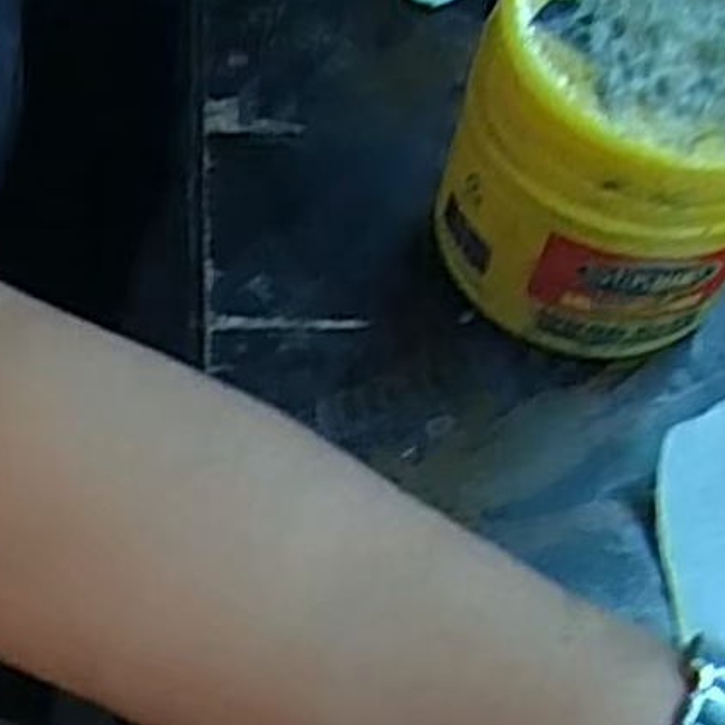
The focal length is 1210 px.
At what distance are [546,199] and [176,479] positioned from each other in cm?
13.6

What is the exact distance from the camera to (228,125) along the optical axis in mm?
419

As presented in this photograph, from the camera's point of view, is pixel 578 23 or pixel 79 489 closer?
pixel 79 489

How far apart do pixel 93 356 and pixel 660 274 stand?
0.163 metres

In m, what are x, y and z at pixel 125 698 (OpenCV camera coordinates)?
(-0.051, 0.072, 0.256)

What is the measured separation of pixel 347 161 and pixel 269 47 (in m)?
0.061

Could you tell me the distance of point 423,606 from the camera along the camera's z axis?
0.234 meters

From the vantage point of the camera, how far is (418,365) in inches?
14.80

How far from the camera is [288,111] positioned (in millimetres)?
422

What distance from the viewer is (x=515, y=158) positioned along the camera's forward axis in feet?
1.048

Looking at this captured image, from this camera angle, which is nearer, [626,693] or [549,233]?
[626,693]

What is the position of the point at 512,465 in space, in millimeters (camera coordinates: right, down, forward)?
(44, 31, 362)

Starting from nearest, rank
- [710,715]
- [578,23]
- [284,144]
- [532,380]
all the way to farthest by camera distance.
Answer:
[710,715]
[578,23]
[532,380]
[284,144]

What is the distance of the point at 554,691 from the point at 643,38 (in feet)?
0.577

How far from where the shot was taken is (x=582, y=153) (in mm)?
306

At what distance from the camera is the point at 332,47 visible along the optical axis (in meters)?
0.443

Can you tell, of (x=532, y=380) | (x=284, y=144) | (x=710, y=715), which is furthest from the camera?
(x=284, y=144)

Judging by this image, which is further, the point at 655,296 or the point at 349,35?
the point at 349,35

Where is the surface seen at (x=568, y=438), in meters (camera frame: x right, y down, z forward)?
(0.062, 0.023, 0.367)

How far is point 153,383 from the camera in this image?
25.4 cm

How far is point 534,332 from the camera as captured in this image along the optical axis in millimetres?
367

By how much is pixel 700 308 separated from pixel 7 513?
0.708 ft
